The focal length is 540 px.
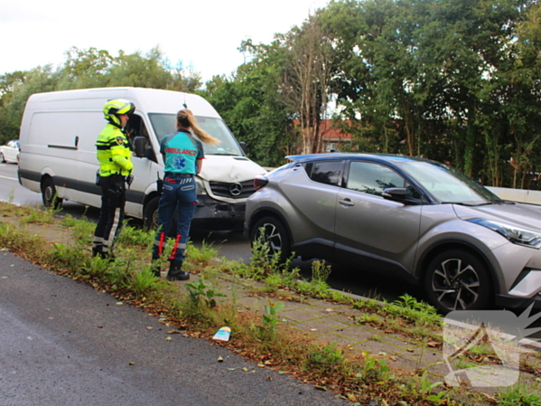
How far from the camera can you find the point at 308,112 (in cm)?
3308

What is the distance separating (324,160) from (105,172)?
2.93m

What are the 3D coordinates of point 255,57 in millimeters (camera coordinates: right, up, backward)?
(-1268, 11999, -44122)

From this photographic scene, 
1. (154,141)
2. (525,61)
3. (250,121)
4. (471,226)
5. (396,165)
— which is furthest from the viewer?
(250,121)

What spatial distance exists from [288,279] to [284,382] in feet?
8.19

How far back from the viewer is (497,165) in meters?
22.5

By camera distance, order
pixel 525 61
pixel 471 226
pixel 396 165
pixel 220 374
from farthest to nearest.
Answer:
1. pixel 525 61
2. pixel 396 165
3. pixel 471 226
4. pixel 220 374

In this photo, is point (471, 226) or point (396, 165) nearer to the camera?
point (471, 226)

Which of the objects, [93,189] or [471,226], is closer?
[471,226]

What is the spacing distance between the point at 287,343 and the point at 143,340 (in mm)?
1196

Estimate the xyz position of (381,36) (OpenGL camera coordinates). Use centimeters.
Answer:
(565, 845, -2722)

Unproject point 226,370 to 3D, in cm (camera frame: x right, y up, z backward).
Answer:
(-32, -120, -385)

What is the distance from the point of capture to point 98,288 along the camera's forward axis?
5731mm

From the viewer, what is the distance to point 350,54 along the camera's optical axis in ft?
104

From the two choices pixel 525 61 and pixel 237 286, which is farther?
pixel 525 61

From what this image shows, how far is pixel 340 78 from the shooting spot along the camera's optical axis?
33355 mm

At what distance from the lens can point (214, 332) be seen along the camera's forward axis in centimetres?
452

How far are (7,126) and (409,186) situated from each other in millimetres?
67687

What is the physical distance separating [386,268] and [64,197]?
26.9 feet

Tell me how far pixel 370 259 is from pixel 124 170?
10.2 feet

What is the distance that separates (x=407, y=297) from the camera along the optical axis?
5.55 metres

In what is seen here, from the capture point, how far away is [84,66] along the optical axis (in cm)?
7193

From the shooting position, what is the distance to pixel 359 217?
651 cm
